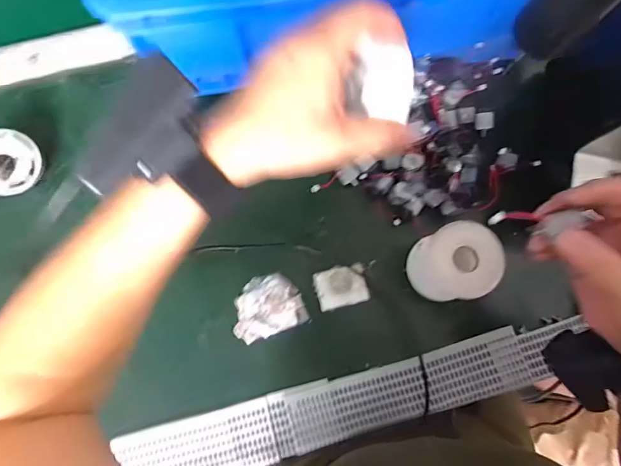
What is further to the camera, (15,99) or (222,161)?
(15,99)

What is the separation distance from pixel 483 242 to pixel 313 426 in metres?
0.220

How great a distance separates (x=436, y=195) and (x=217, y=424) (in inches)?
11.33

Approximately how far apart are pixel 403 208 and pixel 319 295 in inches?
4.56

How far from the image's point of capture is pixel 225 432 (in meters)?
0.363

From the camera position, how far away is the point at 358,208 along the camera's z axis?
41.1cm

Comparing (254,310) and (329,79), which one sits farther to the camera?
(254,310)

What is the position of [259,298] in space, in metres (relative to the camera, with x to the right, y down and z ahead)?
(-0.048, 0.061, 0.391)

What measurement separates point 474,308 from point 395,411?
139 millimetres

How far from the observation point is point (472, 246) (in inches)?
13.69

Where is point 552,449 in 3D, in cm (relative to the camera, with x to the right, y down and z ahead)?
(50.2, 44.9, 85.9)

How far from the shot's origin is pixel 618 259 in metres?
0.238

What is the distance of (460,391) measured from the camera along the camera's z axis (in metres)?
0.377

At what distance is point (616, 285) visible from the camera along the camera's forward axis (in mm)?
240

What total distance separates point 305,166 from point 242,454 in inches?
10.53

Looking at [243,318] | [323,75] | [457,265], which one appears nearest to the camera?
[323,75]

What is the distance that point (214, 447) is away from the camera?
1.169 feet

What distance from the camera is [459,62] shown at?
40.4 centimetres

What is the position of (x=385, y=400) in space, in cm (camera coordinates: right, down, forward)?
(6.9, 15.3, 37.7)

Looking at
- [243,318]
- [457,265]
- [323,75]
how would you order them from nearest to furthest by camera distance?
[323,75] → [457,265] → [243,318]

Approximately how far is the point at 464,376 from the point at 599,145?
226 mm

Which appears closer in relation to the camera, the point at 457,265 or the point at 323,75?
the point at 323,75

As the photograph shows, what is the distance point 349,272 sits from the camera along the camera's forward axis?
0.399 meters
